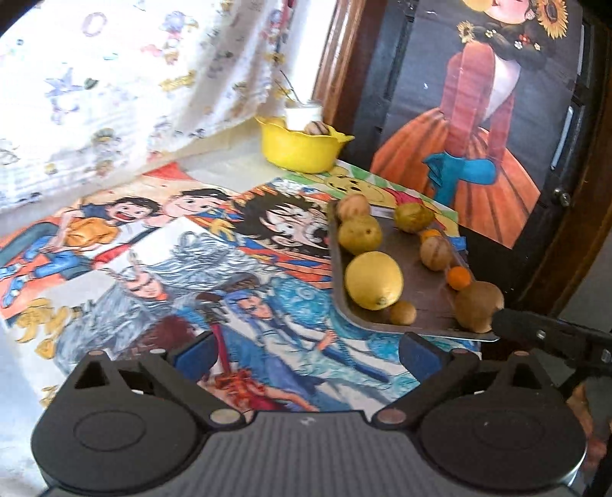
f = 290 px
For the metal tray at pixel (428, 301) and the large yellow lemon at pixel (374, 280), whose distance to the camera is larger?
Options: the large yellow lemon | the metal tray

the metal tray

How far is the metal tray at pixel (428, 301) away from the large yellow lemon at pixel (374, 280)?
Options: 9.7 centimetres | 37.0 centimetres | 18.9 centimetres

9.7 centimetres

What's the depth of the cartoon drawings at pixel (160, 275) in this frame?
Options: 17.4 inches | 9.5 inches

9.5 inches

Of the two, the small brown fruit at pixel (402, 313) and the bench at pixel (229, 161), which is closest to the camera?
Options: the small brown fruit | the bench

the small brown fruit

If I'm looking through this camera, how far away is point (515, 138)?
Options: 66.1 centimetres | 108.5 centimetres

66.1 centimetres

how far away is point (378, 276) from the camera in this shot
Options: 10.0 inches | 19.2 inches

10.0 inches

